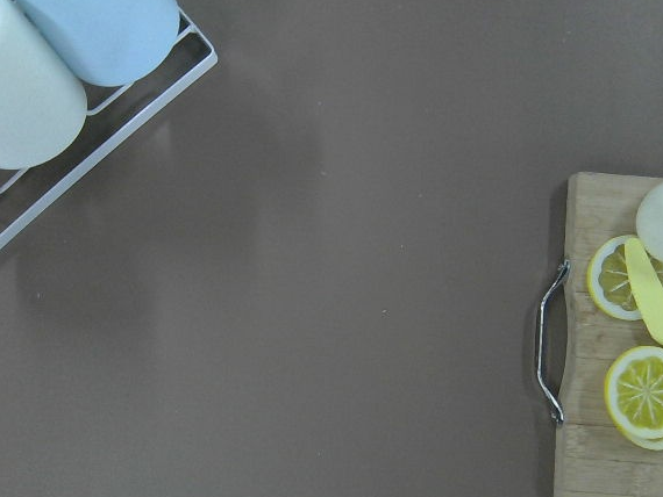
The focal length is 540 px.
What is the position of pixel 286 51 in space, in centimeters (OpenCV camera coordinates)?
(-3.6, -15.7, 43.3)

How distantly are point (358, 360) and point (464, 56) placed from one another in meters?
0.254

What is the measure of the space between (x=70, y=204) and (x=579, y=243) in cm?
36.9

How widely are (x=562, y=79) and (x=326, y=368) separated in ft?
0.963

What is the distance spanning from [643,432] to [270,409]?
24.8 cm

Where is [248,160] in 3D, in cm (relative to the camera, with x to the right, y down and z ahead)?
(-6.4, -6.7, 41.6)

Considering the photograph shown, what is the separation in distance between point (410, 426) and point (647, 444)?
0.504 feet

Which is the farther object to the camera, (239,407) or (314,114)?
(314,114)

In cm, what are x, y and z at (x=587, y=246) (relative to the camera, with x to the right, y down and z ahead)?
(17.7, -0.1, 37.2)

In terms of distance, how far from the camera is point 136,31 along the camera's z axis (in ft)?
0.976

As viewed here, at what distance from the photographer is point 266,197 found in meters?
0.409

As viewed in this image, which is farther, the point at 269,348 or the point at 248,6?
the point at 248,6

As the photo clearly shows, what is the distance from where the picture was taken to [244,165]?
41.5cm

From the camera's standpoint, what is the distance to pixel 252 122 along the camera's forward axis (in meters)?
0.423

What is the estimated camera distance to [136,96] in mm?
412

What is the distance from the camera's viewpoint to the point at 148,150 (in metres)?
0.415

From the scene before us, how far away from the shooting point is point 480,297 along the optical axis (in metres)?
0.397

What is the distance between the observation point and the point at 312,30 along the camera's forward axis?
1.423 feet

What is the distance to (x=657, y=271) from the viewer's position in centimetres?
36.8

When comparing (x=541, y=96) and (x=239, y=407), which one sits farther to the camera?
(x=541, y=96)

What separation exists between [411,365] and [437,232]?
100 mm
